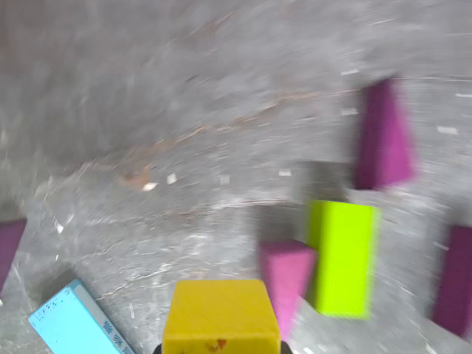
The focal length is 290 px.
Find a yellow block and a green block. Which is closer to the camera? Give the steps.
Yellow block: at (222, 341), depth ≈ 7.2 cm
Green block: at (343, 223), depth ≈ 16.3 cm
Compare the depths: 7.2 < 16.3
Answer: yellow block
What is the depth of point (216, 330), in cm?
7.3
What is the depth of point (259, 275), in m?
0.19
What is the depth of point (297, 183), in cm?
18.9
